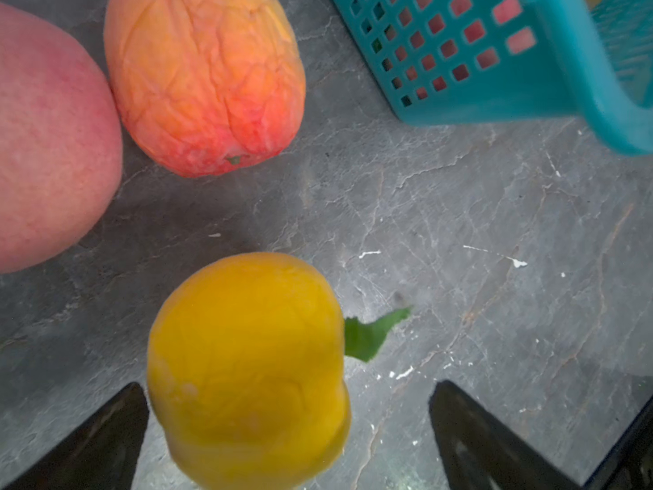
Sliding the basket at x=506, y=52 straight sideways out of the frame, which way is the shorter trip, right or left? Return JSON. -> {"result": "right"}
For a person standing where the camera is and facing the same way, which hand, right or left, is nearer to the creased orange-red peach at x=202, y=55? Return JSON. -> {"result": "left"}
